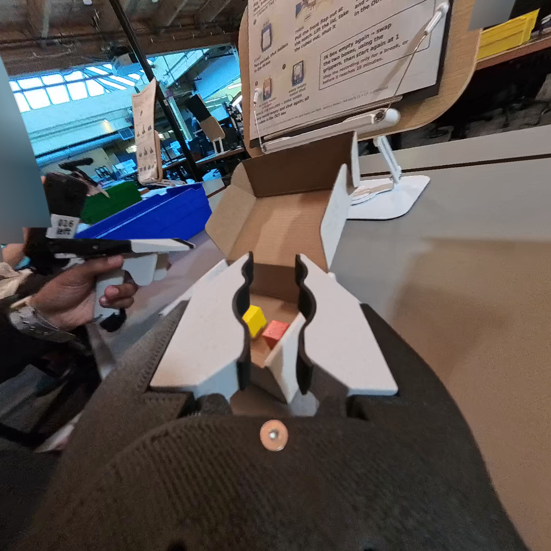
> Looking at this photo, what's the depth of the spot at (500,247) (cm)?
24.0 centimeters.
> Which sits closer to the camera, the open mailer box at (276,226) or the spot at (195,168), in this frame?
The open mailer box at (276,226).
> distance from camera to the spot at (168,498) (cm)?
4.1 centimeters.
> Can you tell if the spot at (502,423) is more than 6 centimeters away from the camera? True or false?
True.
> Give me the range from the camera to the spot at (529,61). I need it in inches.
45.1 inches.
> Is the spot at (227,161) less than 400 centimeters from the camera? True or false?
True.
